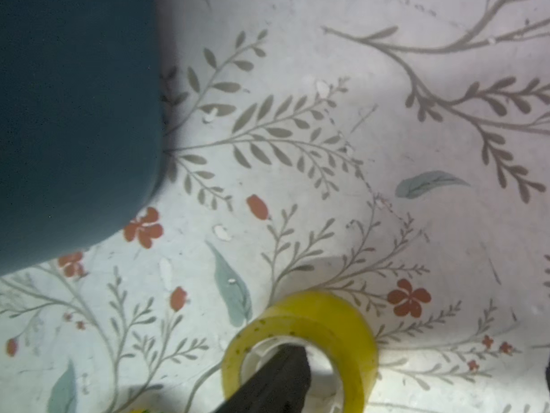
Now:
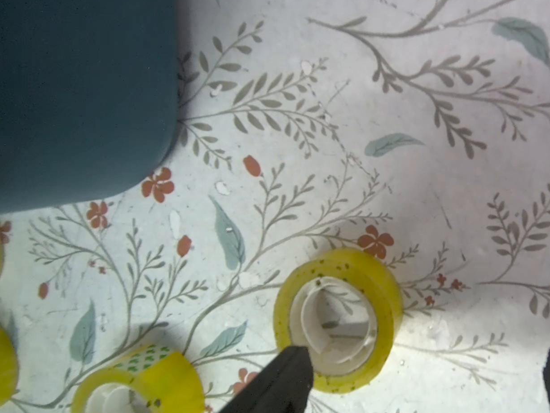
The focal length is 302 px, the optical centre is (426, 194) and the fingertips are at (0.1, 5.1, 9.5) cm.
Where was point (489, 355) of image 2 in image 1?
out of view
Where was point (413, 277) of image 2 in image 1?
[454, 339]
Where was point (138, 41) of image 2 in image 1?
[109, 61]
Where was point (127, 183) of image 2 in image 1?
[110, 230]
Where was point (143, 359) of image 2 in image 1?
out of view
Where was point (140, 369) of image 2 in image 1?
out of view
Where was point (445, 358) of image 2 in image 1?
out of view
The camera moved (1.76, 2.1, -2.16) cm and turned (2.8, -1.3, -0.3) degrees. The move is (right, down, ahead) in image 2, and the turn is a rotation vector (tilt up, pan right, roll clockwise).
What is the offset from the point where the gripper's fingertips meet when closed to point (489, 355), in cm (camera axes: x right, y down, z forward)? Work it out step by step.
Same point in image 1: out of view, so can't triangulate
Depth ~ 12.6 cm
Right of the camera ~ 2.7 cm
Down from the camera ~ 6.2 cm
Offset = (right, down, depth) - fingertips = (2.7, 6.2, 12.6) - (0.1, 5.1, 9.5) = (2.6, 1.1, 3.1) cm
Between the fingers? no
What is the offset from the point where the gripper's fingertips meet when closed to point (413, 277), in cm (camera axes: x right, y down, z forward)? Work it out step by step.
Same point in image 1: (454, 339)
Lens distortion: small
Without the rotation = (454, 339) rotated by (-2.8, 1.3, 0.3) degrees = (461, 358)
Parallax in y = 358 - 277 = 81 px
Pixels from centre = 358 - 194 = 164 px
Depth = (focal length * move down - pixels from centre * move ahead) / parallax = (302 * 2.1 - 164 * (-2.16)) / 81 = (634.2 - (-354.24)) / 81 = 988.44 / 81 = 12.2 cm
Right of the camera ~ -0.5 cm
Down from the camera ~ 3.1 cm
Offset = (right, down, depth) - fingertips = (-0.5, 3.1, 12.2) - (0.1, 5.1, 9.5) = (-0.6, -2.0, 2.7) cm
Between the fingers? no
